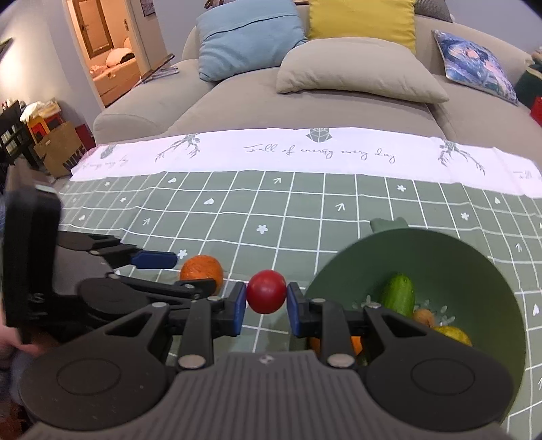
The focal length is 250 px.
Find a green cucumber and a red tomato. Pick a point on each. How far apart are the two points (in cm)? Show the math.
Green cucumber: at (399, 293), depth ≈ 19.1 cm
Red tomato: at (266, 291), depth ≈ 14.0 cm
Gap in the image plane ≈ 11.4 cm
Depth gap = 19.1 - 14.0 = 5.1 cm
Distance = √(gap in the image plane² + depth gap²) = √(11.4² + 5.1²) = 12.5 cm
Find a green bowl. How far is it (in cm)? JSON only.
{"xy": [474, 271], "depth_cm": 16.8}
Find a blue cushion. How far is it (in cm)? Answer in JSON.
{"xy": [247, 37], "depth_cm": 77.0}
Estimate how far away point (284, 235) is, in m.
0.313
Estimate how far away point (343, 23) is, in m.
0.701
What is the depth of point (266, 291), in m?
0.140
